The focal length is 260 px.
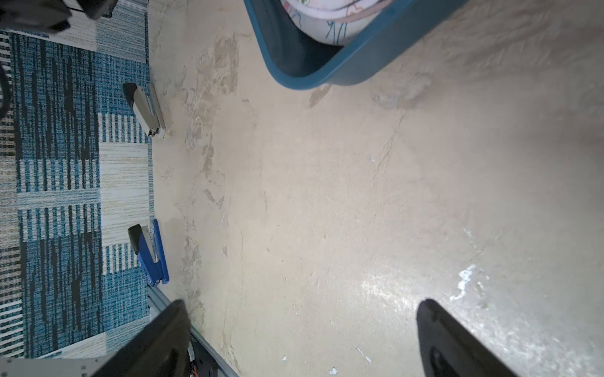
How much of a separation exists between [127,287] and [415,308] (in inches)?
31.65

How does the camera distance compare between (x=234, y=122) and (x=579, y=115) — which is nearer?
(x=579, y=115)

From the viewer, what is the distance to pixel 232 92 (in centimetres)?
37.1

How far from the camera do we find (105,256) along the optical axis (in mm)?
695

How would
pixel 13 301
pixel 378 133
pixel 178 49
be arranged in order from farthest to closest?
pixel 13 301 → pixel 178 49 → pixel 378 133

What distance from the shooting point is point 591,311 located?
139 mm

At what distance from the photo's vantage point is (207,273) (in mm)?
474

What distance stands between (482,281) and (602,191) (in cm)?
7.8

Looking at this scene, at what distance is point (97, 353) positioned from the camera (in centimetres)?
70.6

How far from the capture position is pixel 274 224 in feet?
1.071

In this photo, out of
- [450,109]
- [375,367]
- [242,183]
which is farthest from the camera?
[242,183]

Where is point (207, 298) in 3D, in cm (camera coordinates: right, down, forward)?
(-17.2, 18.5, 48.1)

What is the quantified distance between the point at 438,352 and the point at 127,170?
32.28 inches

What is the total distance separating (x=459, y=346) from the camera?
0.240 ft

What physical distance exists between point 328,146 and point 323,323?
0.565 feet

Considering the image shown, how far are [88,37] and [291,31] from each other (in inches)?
27.30

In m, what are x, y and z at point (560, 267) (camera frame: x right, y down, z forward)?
(0.145, 0.041, 0.146)

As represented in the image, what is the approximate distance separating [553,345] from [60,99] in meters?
0.891

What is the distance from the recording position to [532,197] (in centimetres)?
15.1

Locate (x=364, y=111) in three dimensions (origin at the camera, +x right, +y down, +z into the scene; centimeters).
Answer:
(5.5, -6.3, 22.3)

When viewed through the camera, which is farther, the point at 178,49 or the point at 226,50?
the point at 178,49

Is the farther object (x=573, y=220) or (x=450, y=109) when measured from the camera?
(x=450, y=109)

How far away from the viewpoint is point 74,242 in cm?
64.6
